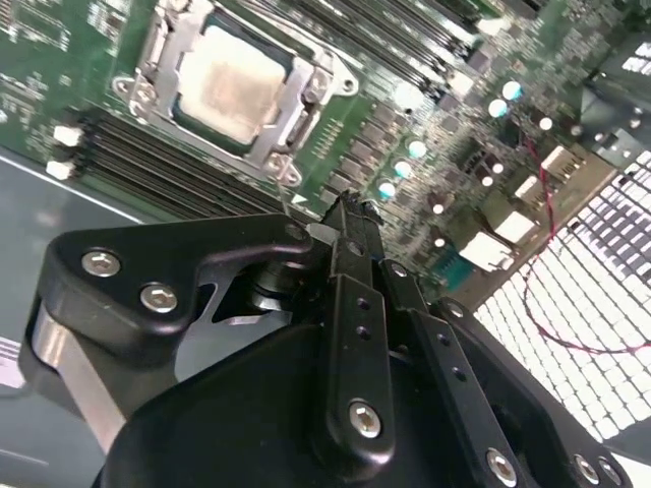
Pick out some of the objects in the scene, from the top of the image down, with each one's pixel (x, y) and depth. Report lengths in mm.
1. green circuit board: [57, 56], 188 mm
2. metal wire mesh: [590, 287], 163 mm

